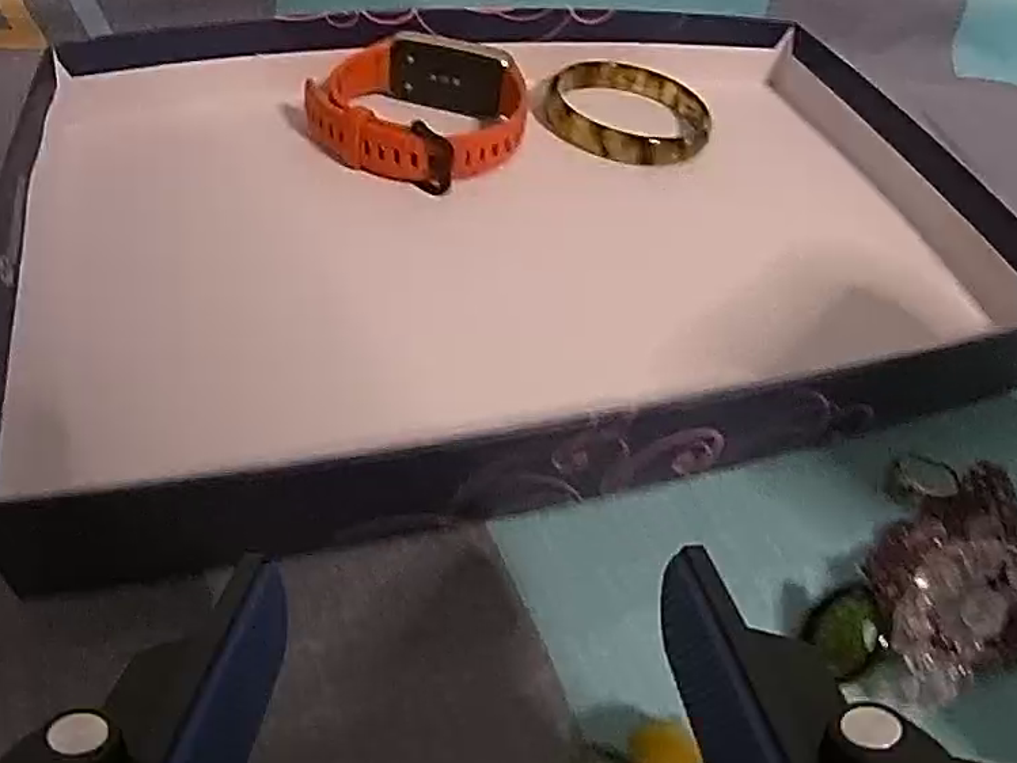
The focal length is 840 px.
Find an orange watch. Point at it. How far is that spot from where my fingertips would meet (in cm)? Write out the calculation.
Where the fingertips would meet: at (469, 573), depth ≈ 13.1 cm
Orange watch: at (422, 69), depth ≈ 27.7 cm
Forward = object depth - fingertip depth = 27.7 - 13.1 = 14.6 cm
Right of the fingertips ≈ -1.6 cm
Down from the fingertips ≈ -13.4 cm
Total distance = √(forward² + right² + down²) = √(14.6² + (-1.6)² + (-13.4)²) = 19.9 cm
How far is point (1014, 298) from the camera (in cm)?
23.6
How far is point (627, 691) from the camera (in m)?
0.148
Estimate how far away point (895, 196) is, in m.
0.284
